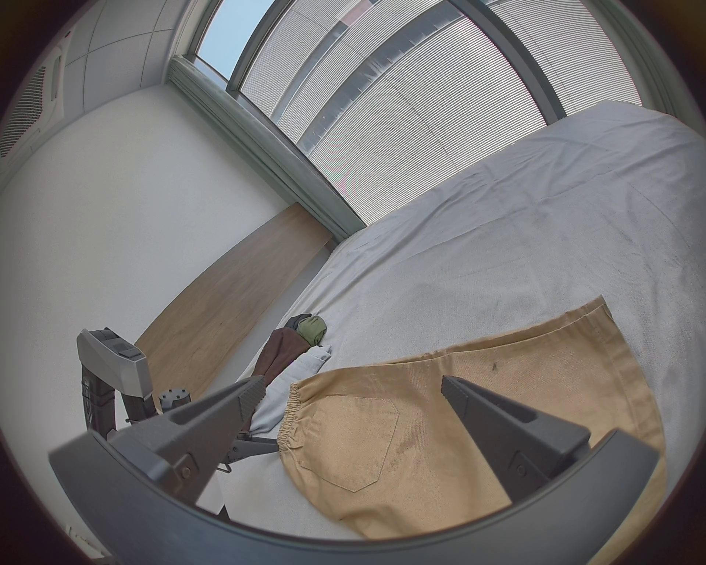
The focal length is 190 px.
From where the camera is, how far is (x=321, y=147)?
1.13m

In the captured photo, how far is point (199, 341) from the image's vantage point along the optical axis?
723mm

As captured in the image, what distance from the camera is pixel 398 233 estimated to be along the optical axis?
72.7 centimetres

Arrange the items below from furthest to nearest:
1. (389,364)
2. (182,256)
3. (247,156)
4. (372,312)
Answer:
(247,156)
(182,256)
(372,312)
(389,364)

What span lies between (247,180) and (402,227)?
1210 mm

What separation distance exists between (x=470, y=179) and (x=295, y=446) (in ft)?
3.12

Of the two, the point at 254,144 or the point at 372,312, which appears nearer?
the point at 372,312

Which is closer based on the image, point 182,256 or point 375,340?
point 375,340

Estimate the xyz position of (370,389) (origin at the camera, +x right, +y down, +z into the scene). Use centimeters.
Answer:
(2.6, 15.5, 25.5)

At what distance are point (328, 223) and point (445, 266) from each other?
1141 millimetres

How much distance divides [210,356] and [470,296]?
40.20 inches

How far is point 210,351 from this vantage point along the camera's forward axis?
0.74 m

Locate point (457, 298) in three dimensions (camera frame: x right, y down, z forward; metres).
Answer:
(0.173, 0.025, 0.291)

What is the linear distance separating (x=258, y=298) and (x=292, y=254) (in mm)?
372

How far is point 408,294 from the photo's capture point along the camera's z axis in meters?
0.40

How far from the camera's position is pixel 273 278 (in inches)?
42.17

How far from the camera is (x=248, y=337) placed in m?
0.89

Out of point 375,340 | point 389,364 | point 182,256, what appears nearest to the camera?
point 389,364

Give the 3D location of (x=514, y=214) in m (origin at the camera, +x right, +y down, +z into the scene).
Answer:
(0.339, -0.142, 0.310)

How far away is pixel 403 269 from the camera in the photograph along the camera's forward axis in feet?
1.60

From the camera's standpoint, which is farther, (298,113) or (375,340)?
(298,113)

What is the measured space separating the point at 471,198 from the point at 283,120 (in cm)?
139.0

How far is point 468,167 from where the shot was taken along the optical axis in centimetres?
74.9
